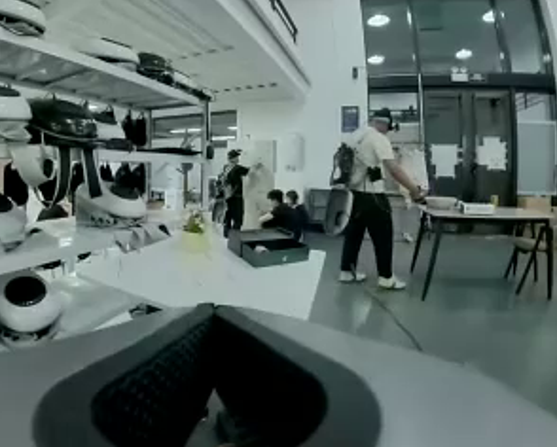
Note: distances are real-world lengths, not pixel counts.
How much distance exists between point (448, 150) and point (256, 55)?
3.701 meters

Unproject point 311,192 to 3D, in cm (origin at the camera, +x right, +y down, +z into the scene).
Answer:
(58.4, -53.5, 504.2)

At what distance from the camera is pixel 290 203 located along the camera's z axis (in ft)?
13.964

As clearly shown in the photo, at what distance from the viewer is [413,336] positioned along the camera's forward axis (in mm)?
1970

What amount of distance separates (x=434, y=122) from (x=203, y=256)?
5.023m

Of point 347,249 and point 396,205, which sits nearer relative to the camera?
point 347,249

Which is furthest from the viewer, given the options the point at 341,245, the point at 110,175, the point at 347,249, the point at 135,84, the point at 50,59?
the point at 341,245

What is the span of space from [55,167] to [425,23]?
19.719ft

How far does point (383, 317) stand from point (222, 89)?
196.15 inches

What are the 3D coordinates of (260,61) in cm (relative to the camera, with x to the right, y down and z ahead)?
(-15.9, -191.9, 308.0)

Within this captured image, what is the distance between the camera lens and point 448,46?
14.077 ft

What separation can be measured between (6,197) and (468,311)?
3141mm

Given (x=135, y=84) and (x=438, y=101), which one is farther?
(x=438, y=101)

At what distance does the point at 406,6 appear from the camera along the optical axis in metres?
4.337

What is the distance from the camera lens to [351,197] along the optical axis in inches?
97.13

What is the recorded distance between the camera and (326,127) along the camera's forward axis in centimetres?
487.0

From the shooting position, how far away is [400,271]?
3.182 metres

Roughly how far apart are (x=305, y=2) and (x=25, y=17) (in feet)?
17.846

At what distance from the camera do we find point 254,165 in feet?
16.078

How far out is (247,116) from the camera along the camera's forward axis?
17.361 feet

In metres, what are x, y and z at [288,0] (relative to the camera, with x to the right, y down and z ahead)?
(0.384, -4.296, 4.644)

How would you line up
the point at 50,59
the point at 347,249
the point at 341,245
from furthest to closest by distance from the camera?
the point at 341,245, the point at 347,249, the point at 50,59

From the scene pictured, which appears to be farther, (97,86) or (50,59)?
(97,86)
